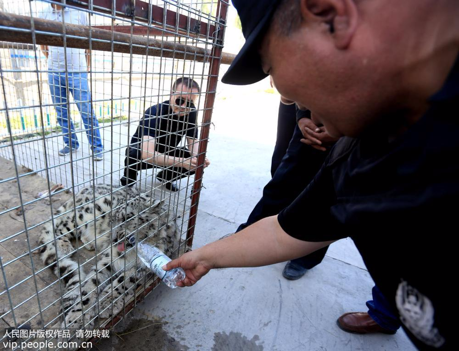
Input: Where along the depth axis is the plastic water bottle @ (x=158, y=263), counting from the camera (millimetres)? Answer in a sentence.
Output: In camera coordinates, the plastic water bottle @ (x=158, y=263) has a depth of 1204 millimetres.
Input: what is distance of the brown leather shoe @ (x=361, y=324) to the camera
Measure in millimetres. Answer in a sentence.
Output: The brown leather shoe @ (x=361, y=324) appears at a camera distance of 1398 millimetres.
Input: The surface at (x=404, y=247) is how far from the camera (millimetres)? Answer in a sentence.
Output: Along the camera's viewing axis, the surface at (x=404, y=247) is 613 millimetres out.
